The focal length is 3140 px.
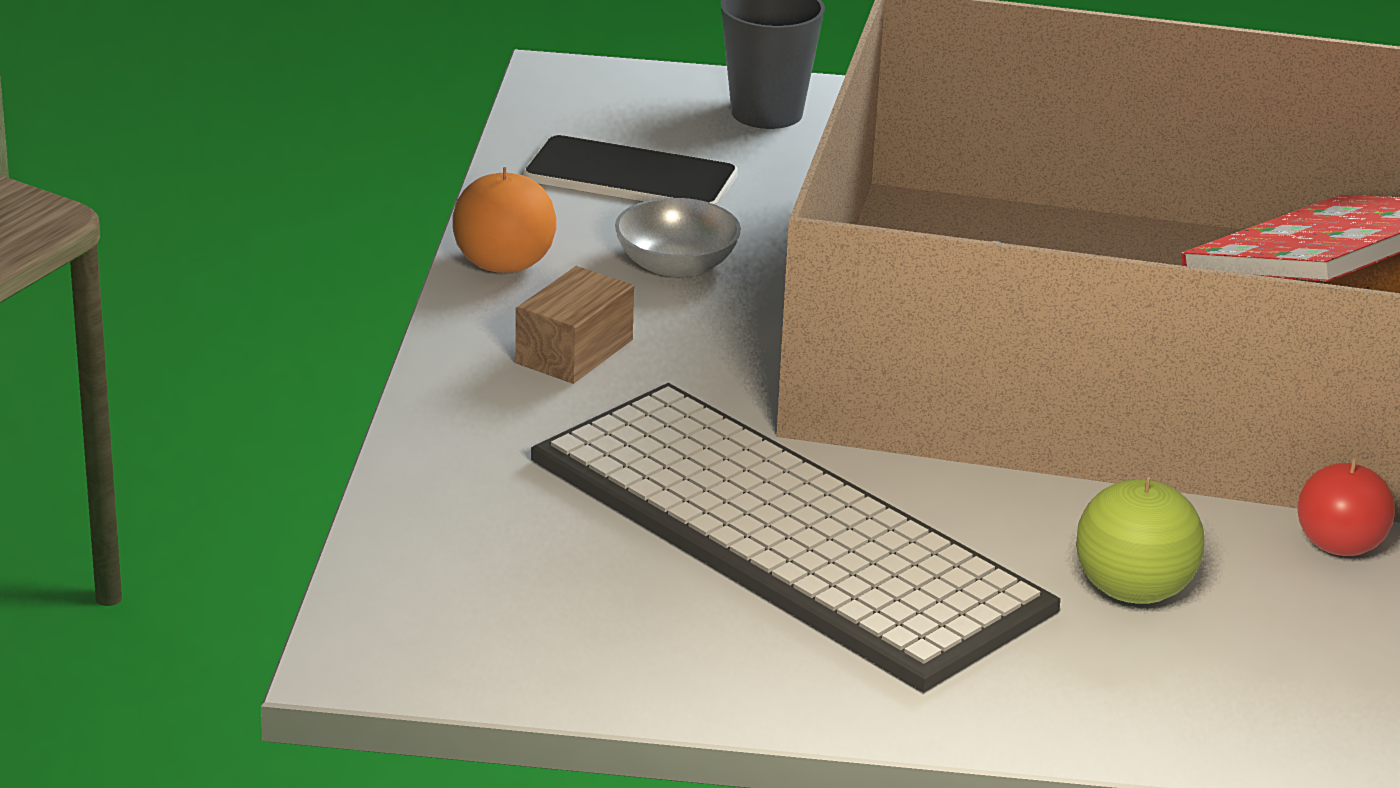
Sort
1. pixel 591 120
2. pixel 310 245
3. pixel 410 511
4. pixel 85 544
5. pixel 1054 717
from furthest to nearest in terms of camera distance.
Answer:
pixel 310 245 → pixel 85 544 → pixel 591 120 → pixel 410 511 → pixel 1054 717

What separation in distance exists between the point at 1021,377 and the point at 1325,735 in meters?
0.344

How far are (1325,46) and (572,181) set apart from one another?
59.1cm

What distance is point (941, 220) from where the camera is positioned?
2459 millimetres

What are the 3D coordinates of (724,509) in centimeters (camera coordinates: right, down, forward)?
(1.6, 7.6, 206.5)

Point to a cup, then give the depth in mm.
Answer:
(770, 58), 2553 mm

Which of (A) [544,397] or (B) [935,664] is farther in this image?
(A) [544,397]

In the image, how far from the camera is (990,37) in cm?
242.7

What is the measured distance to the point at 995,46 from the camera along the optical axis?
2429 mm

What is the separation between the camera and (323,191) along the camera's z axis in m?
4.193

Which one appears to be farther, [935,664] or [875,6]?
[875,6]

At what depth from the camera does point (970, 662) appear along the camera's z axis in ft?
6.398

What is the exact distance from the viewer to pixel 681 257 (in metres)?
2.333

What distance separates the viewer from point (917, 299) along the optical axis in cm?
210.2

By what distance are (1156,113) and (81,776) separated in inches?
51.79

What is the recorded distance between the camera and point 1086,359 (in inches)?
82.63

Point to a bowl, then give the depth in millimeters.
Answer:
(677, 235), 2412 millimeters

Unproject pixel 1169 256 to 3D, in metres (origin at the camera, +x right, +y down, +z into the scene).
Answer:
(0.362, -0.106, 2.422)

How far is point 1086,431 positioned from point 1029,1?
2776 mm
